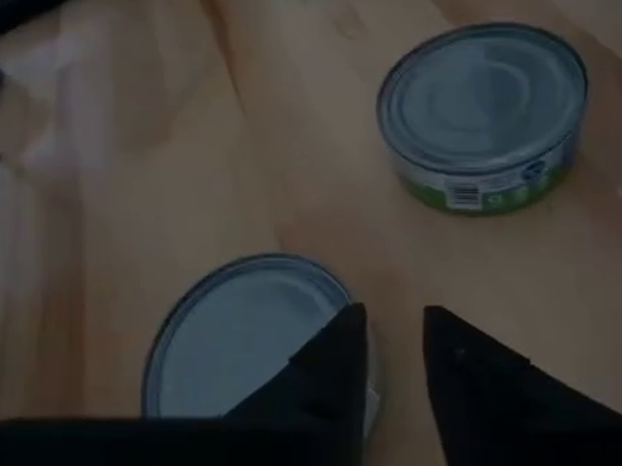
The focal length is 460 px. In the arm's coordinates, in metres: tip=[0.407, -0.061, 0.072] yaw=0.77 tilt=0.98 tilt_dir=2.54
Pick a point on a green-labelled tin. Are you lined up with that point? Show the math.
Green-labelled tin: pixel (485, 115)
Going straight down, the gripper lands at: (445, 410)
Error right in the image ~ 0.033 m
Error up in the image ~ 0.106 m
Image right, in the arm's axes = (cos(yaw), sin(yaw)) = (cos(0.77), sin(0.77)) = (0.718, 0.696)
Image up, in the arm's axes = (-sin(yaw), cos(yaw)) = (-0.696, 0.718)
Move = error right * image right + error up * image up = 0.033 * (0.718, 0.696) + 0.106 * (-0.696, 0.718) = (-0.050, 0.099) m
New position = tip + move = (0.407, -0.061) + (-0.050, 0.099) = (0.357, 0.038) m
Length of the move = sqrt((-0.050)**2 + 0.099**2) = 0.111 m
Lined up (within 0.02 m)? 0.111 >= 0.02, so no
